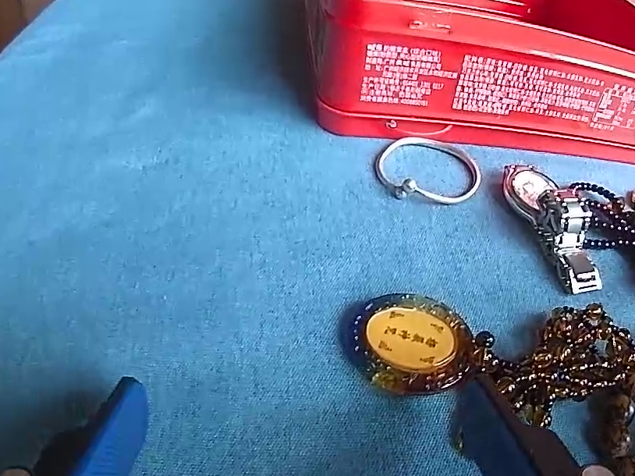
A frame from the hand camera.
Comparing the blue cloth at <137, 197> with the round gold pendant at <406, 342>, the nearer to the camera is the round gold pendant.
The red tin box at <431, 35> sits 0.181 m from the camera.
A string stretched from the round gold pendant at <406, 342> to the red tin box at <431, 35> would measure 0.126 m.
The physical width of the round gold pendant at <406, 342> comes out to 0.040 m.
